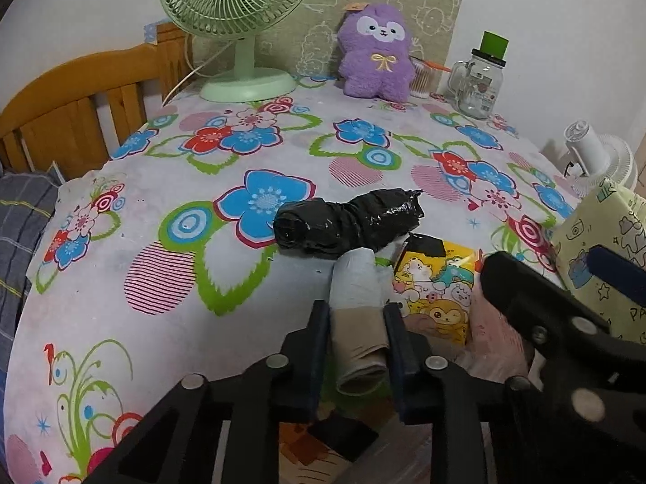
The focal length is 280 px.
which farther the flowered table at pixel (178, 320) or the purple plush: The purple plush.
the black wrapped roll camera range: 6.7 inches.
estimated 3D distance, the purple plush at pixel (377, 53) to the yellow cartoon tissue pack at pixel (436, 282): 16.5 inches.
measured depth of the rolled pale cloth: 5.2 inches.
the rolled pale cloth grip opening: 0.9 inches.
